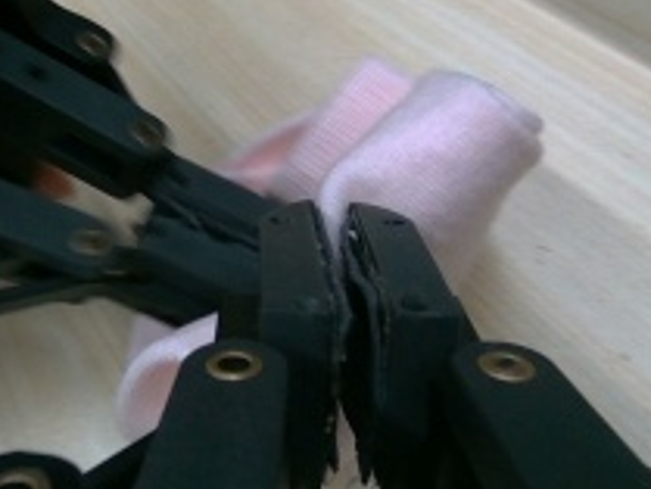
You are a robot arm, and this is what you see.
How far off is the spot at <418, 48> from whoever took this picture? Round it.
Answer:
approx. 18 cm
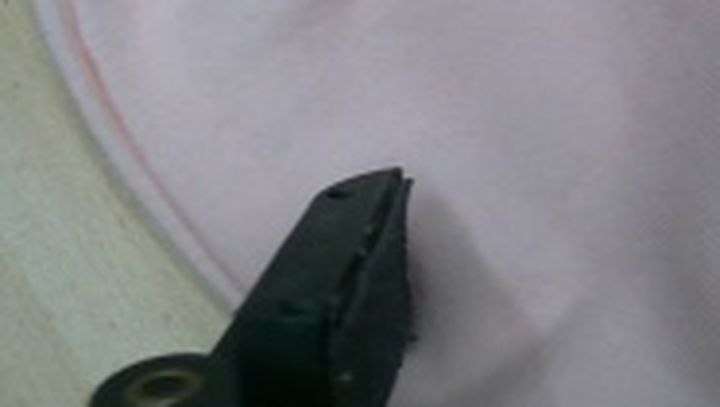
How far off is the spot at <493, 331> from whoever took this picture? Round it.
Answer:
approx. 9 cm
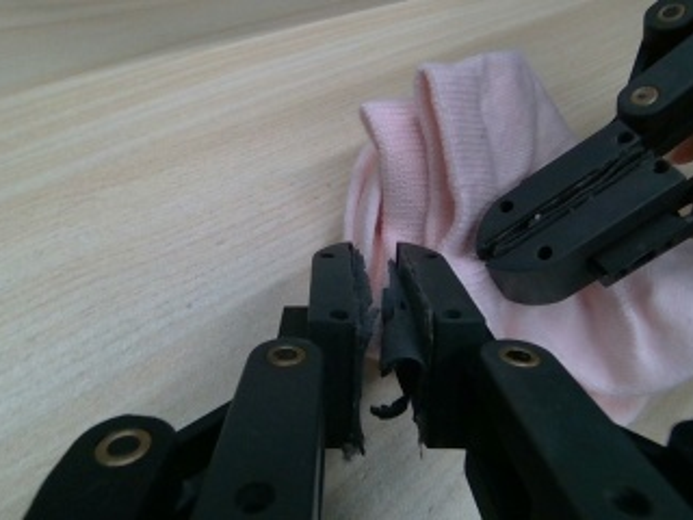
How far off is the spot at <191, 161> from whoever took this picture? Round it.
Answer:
approx. 13 cm
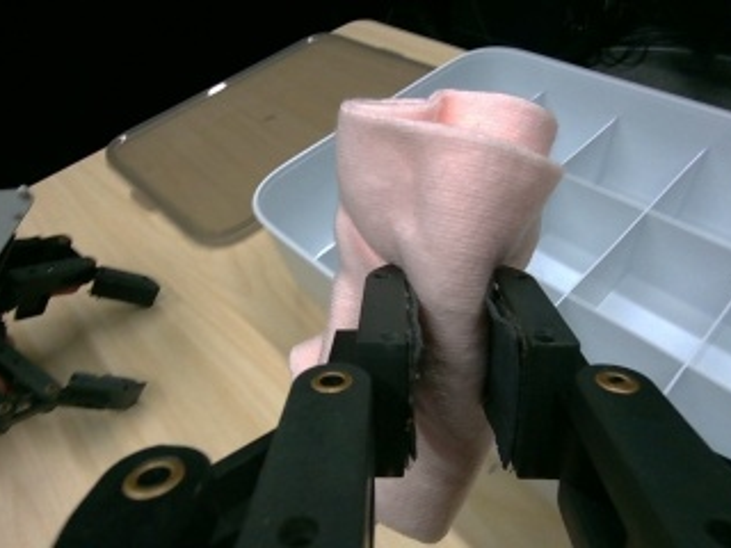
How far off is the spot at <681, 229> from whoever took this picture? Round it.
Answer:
approx. 26 cm
